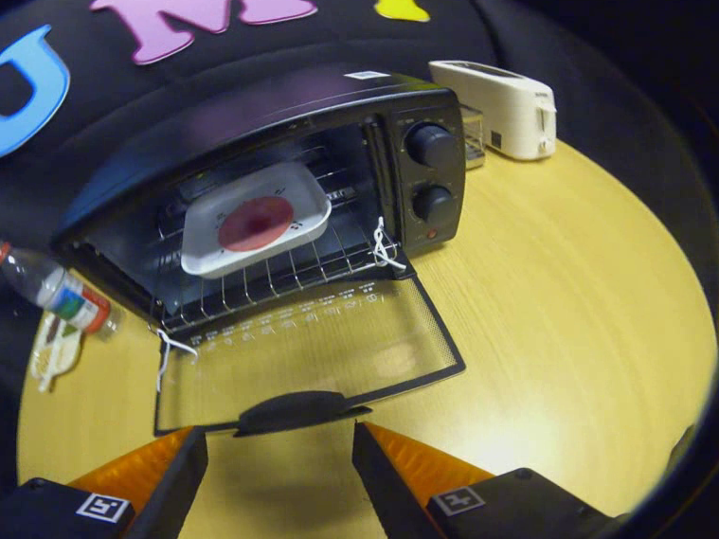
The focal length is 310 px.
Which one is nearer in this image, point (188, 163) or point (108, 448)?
point (188, 163)

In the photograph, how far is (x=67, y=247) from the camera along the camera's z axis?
6.25 inches

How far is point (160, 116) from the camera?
1.359 ft

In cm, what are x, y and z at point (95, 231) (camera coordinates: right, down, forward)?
(-18.3, -4.0, 16.2)

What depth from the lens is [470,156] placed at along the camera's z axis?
0.408m

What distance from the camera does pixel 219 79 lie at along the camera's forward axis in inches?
16.54

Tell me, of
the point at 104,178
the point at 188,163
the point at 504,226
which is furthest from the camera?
the point at 504,226

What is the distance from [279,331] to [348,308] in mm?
71

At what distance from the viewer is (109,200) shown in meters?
0.156

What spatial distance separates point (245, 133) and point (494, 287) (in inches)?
10.54

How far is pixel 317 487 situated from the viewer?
0.191 meters

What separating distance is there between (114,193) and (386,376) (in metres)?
0.272

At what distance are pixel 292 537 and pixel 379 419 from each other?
0.145 meters

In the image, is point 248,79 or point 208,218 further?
point 248,79

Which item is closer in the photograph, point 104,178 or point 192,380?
point 104,178

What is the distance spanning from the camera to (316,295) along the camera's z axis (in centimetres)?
30.8

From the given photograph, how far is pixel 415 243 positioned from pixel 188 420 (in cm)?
30.2

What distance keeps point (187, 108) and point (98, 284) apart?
1.424ft

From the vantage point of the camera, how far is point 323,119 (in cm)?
16.9

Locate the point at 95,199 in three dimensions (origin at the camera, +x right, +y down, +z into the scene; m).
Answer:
(-0.191, -0.071, 0.166)

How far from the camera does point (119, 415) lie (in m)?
0.236

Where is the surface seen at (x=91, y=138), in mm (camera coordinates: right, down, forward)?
(-452, -309, 360)

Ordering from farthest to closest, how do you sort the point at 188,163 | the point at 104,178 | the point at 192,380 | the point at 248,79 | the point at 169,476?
the point at 248,79, the point at 192,380, the point at 104,178, the point at 188,163, the point at 169,476
